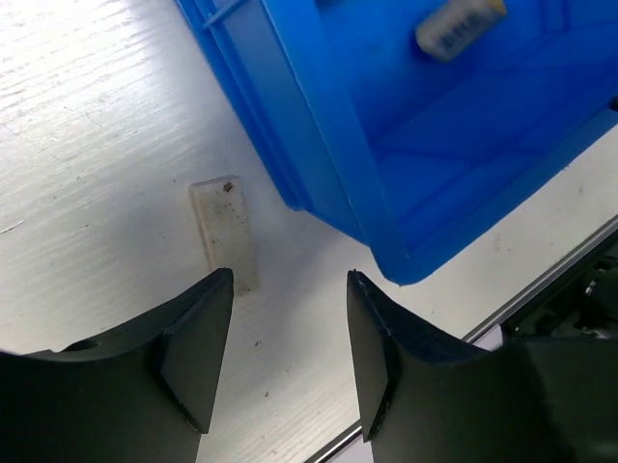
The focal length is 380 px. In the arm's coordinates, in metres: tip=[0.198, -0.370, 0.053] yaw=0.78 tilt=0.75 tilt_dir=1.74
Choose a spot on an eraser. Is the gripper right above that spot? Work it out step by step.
Eraser: pixel (224, 231)
Where the gripper would land: (261, 256)
Gap right in the picture ≈ -0.016 m
Gap up in the picture ≈ 0.013 m
Picture right, in the arm's axes = (cos(yaw), sin(yaw)) = (cos(0.78), sin(0.78)) = (0.711, 0.703)
Picture up, in the arm's axes = (-sin(yaw), cos(yaw)) = (-0.703, 0.711)
Move = gap right * picture right + gap up * picture up = -0.016 * (0.711, 0.703) + 0.013 * (-0.703, 0.711) = (-0.021, -0.002) m
New position = tip + move = (0.198, -0.370) + (-0.021, -0.002) = (0.177, -0.372) m
Distance to move = sqrt((-0.021)^2 + (-0.002)^2) = 0.021 m
Lined up (within 0.02 m)? 0.021 >= 0.02, so no
